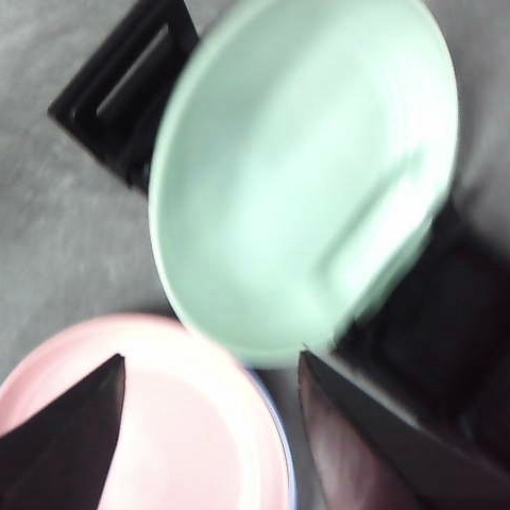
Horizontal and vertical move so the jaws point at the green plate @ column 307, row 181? 2.1 in to the right, 0.5 in up
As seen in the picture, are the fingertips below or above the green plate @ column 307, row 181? below
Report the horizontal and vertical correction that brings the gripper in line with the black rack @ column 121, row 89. 2.3 in to the left, 2.3 in up
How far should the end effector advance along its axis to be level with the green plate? around 6.4 in
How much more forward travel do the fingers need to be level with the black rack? around 8.9 in
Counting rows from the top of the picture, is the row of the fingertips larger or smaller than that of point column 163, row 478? smaller
